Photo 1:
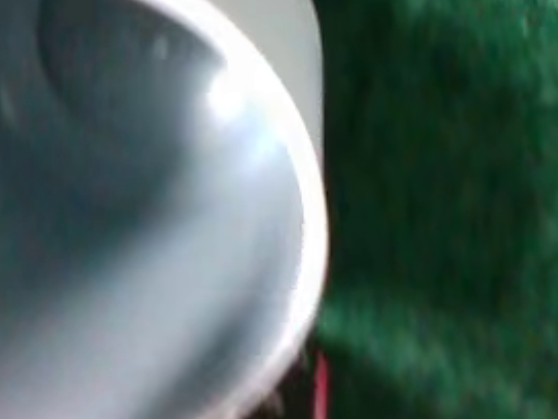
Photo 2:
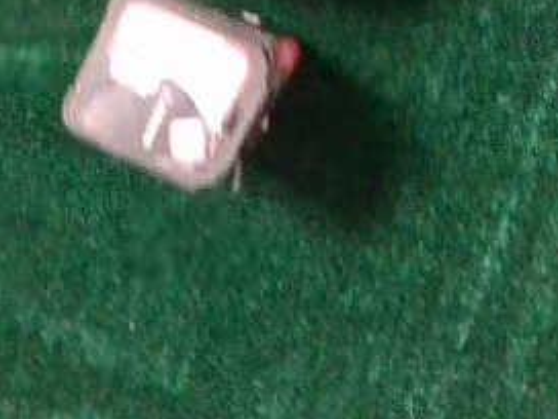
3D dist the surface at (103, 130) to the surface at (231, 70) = 3.5 centimeters
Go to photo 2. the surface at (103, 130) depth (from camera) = 31.0 centimeters
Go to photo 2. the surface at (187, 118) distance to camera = 30.7 centimeters
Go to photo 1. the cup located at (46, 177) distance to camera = 24.4 centimeters
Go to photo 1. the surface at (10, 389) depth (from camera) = 17.9 centimeters
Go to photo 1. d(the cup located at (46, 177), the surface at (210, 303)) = 5.9 centimeters
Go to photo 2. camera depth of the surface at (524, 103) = 37.4 centimeters
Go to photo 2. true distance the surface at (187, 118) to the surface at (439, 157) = 10.2 centimeters
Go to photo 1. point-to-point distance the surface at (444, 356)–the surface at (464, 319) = 1.0 centimeters
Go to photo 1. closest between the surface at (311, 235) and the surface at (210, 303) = the surface at (311, 235)
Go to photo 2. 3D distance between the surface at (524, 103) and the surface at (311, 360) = 10.3 centimeters
